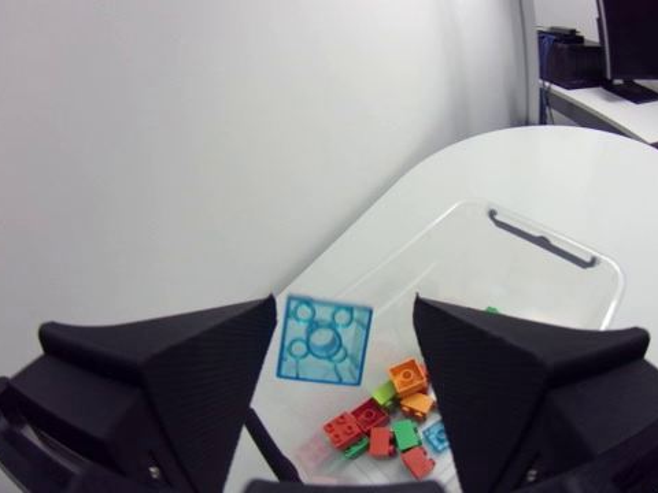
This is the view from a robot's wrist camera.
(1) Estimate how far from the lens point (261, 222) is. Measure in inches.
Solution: about 18.5 inches
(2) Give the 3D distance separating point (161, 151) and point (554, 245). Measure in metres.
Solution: about 0.431 metres
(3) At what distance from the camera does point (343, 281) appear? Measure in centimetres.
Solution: about 50.0 centimetres
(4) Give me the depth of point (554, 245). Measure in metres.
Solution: about 0.223 metres
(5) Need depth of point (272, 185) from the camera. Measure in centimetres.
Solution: about 46.2 centimetres
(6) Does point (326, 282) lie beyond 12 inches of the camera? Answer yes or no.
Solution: yes
